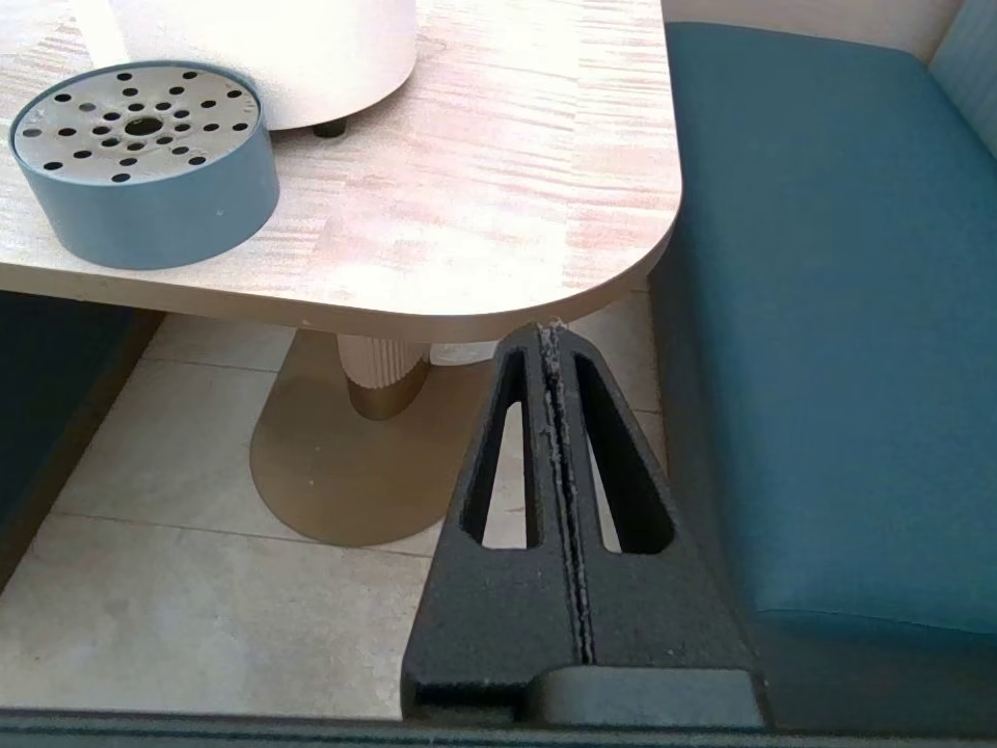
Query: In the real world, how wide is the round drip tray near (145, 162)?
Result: 11.2 centimeters
